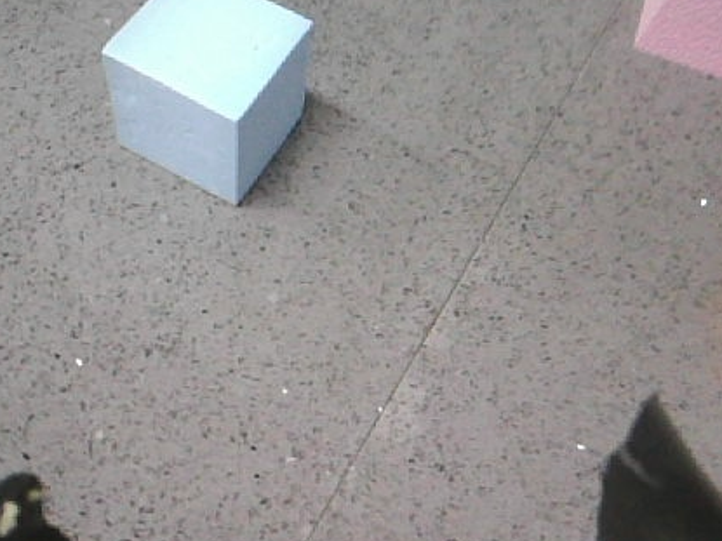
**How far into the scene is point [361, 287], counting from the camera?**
14 in

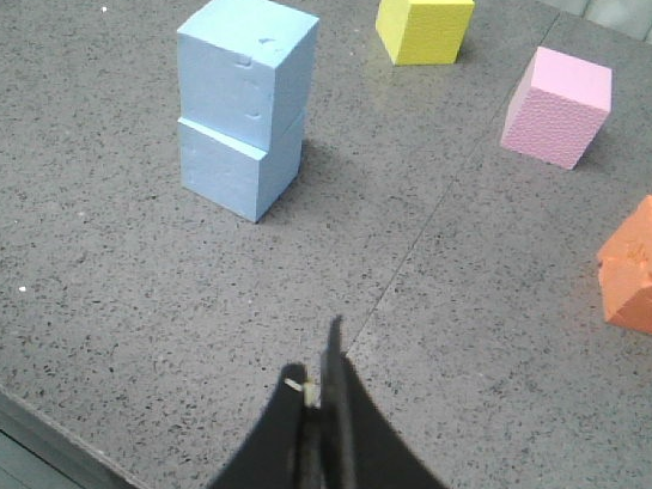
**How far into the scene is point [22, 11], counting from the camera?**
20 in

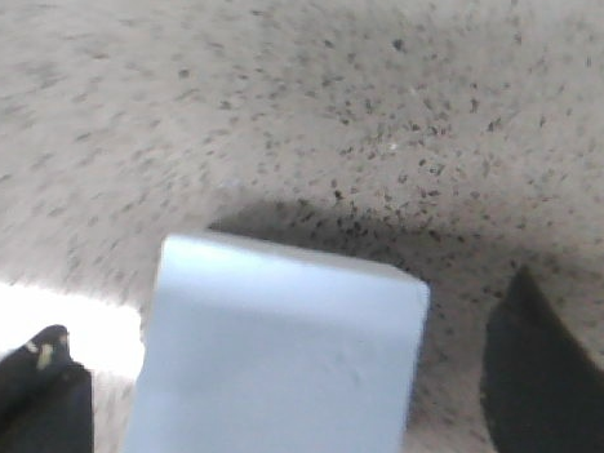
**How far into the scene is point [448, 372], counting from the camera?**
8 in

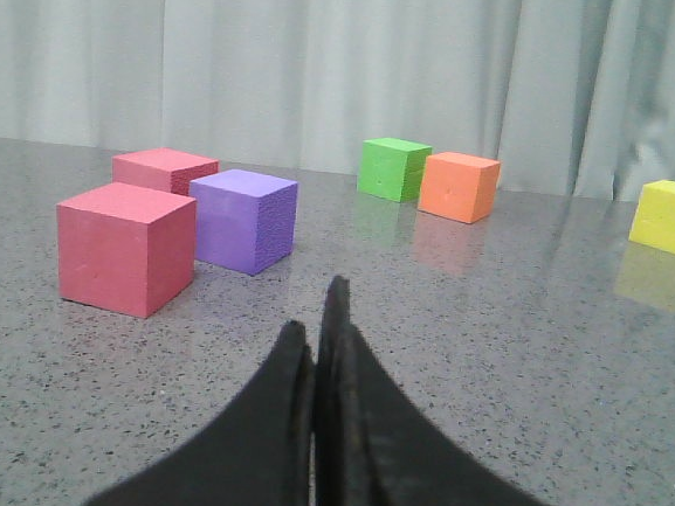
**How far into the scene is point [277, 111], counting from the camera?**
29 in

